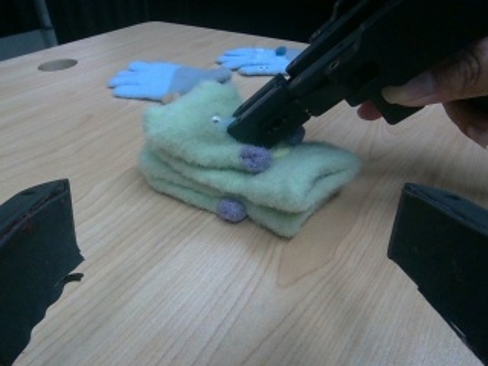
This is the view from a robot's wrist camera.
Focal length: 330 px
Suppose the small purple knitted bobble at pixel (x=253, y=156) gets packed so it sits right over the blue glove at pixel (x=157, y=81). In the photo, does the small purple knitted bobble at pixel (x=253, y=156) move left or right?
left
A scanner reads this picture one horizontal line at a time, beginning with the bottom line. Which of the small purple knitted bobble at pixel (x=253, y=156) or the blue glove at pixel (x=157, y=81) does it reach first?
the small purple knitted bobble
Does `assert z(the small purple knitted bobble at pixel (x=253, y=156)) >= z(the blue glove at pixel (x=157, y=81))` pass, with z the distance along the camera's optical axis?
no
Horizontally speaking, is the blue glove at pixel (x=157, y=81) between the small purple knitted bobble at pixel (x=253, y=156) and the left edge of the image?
yes
